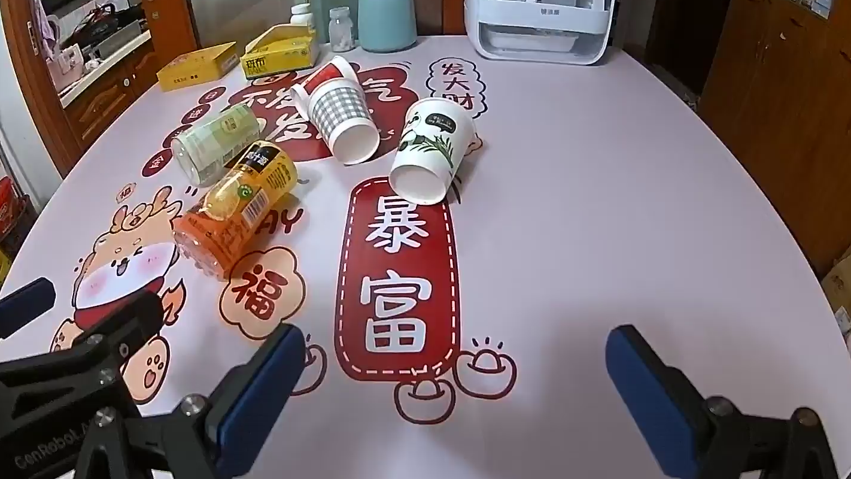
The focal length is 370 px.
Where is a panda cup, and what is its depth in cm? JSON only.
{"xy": [429, 157], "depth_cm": 30.8}
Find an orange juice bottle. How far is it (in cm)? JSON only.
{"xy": [236, 211], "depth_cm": 26.4}
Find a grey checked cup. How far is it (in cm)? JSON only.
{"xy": [341, 114], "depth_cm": 35.3}
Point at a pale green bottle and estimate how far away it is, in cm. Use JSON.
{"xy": [215, 141], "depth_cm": 34.3}
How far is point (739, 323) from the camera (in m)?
0.251
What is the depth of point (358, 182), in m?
0.364
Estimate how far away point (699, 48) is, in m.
2.156
